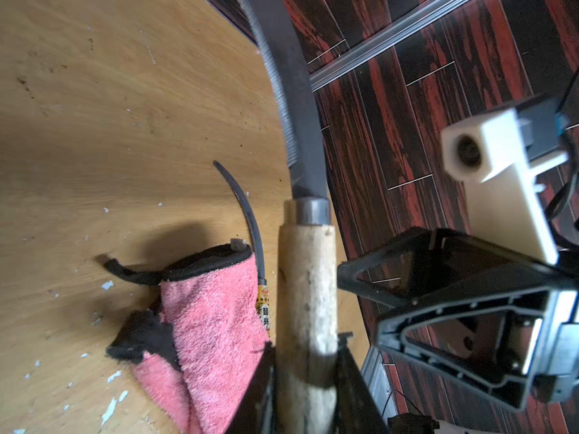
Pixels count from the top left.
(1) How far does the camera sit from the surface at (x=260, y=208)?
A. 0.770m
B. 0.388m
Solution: B
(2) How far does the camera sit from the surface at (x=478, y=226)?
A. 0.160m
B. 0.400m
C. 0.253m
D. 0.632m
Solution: A
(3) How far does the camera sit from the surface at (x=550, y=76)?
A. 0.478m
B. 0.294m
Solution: A
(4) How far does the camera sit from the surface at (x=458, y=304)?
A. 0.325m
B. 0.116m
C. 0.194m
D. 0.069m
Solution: B
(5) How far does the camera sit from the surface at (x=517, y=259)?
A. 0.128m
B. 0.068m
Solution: A
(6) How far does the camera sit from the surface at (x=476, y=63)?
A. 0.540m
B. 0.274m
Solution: A
